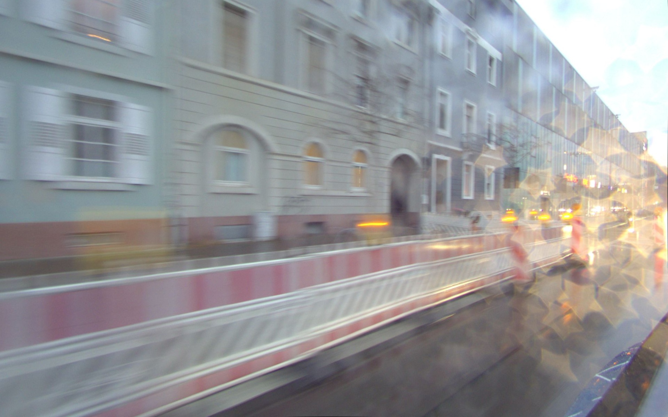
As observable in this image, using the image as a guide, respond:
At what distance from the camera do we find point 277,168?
11979 millimetres

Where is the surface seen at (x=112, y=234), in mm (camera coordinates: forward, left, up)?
(8649, 5436, -723)

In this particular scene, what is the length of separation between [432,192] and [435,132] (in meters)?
3.23

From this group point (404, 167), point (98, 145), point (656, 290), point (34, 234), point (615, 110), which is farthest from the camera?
point (615, 110)

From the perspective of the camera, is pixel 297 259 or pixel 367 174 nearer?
pixel 297 259

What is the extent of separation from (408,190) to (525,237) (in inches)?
462

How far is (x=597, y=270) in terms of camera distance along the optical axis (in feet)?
29.6

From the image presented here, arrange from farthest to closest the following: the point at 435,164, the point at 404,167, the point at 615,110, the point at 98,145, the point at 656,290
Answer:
the point at 615,110 > the point at 435,164 > the point at 404,167 > the point at 656,290 > the point at 98,145

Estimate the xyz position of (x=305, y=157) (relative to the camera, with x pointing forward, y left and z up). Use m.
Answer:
(12.83, 0.91, 1.66)

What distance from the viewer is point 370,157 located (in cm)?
1535

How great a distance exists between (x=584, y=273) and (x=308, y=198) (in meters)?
8.76

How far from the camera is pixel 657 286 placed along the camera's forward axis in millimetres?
13436

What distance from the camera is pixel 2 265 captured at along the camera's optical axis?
6.90 metres

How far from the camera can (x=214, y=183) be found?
10.6 metres

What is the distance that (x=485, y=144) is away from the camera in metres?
21.9

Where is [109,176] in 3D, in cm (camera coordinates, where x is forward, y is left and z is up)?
(875, 558, 70)

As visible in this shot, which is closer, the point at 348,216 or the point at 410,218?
the point at 348,216

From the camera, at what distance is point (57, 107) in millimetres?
7799

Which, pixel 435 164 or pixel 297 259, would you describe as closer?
pixel 297 259

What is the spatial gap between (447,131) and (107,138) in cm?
1670

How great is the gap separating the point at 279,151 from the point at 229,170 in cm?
185

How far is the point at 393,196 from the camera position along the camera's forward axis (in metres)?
19.5

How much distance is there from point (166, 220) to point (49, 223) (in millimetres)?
2491
